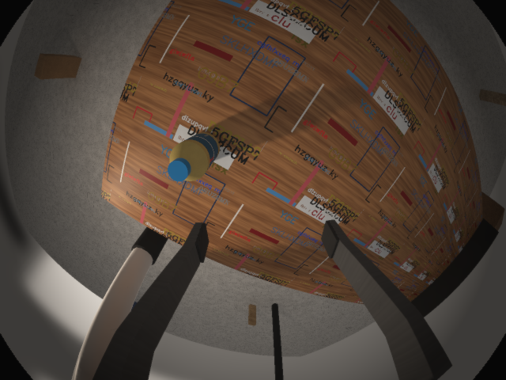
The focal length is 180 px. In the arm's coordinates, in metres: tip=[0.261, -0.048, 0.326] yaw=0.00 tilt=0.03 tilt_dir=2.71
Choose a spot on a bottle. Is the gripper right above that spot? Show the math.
Bottle: pixel (193, 157)
Going straight down, the gripper lands at: (259, 147)
Gap right in the picture ≈ -0.095 m
Gap up in the picture ≈ 0.014 m, after correcting for the viewing angle (in raw pixels, the point is below the landing spot)
Picture right, in the arm's axes = (cos(yaw), sin(yaw)) = (cos(0.00), sin(0.00)) = (1.000, 0.000)
Picture up, in the arm's axes = (-sin(yaw), cos(yaw)) = (0.000, 1.000)
Move = gap right * picture right + gap up * picture up = -0.095 * (1.000, 0.000) + 0.014 * (0.000, 1.000) = (-0.095, 0.014) m
New position = tip + move = (0.261, -0.048) + (-0.095, 0.014) = (0.166, -0.034) m
Distance to move = sqrt((-0.095)^2 + 0.014^2) = 0.096 m
Lined up (within 0.02 m)? 0.096 >= 0.02, so no
